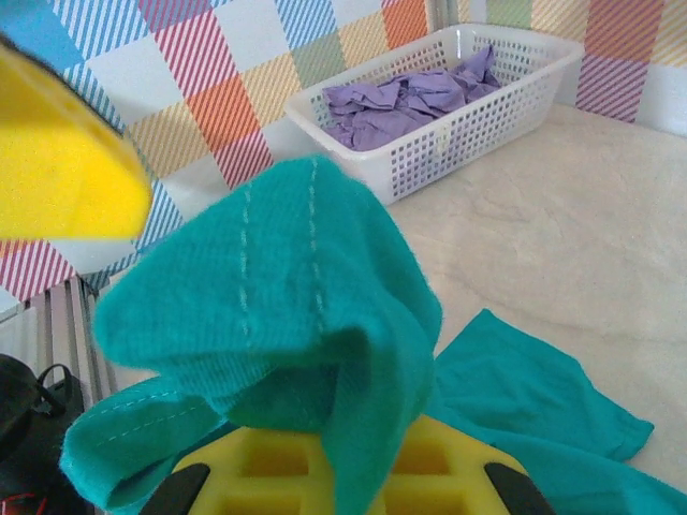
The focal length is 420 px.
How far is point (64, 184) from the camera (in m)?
0.12
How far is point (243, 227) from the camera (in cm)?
5.4
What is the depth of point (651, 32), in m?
0.49
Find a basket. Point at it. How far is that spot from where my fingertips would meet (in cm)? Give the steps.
Where the fingertips would meet: pixel (345, 417), depth ≈ 9.3 cm
Basket: pixel (532, 59), depth ≈ 58.8 cm
Ahead = object depth − fingertip depth = 58.8 − 9.3 = 49.5 cm
Right of the fingertips ≈ 27.2 cm
Down from the fingertips ≈ -31.6 cm
Total distance = √(ahead² + right² + down²) = √(49.5² + 27.2² + (-31.6)²) = 64.7 cm
